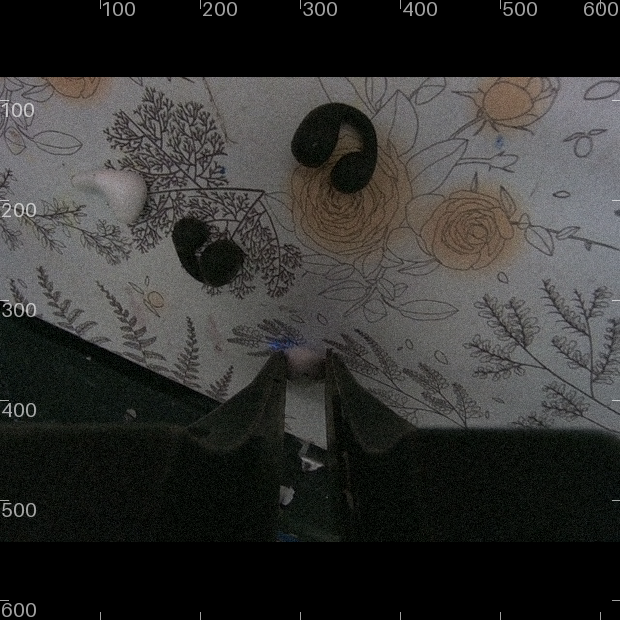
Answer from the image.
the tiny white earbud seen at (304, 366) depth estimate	16cm
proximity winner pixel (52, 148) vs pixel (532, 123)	pixel (532, 123)
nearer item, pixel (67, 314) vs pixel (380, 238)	pixel (380, 238)
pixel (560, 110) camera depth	11cm
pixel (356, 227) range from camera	13cm
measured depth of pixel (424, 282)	13cm
